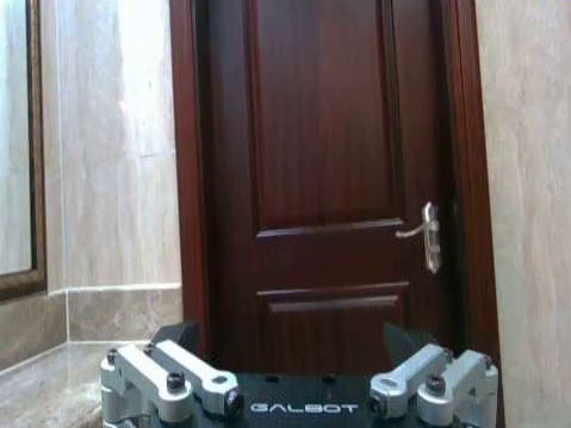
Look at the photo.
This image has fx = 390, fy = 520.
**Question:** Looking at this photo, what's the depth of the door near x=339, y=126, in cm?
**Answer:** 114.9

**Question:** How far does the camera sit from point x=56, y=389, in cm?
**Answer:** 80.6

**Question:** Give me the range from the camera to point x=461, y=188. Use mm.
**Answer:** 995

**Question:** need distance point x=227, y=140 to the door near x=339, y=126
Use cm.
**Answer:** 34.1

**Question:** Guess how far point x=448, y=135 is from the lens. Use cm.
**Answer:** 105.5

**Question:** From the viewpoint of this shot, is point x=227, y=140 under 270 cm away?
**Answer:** yes

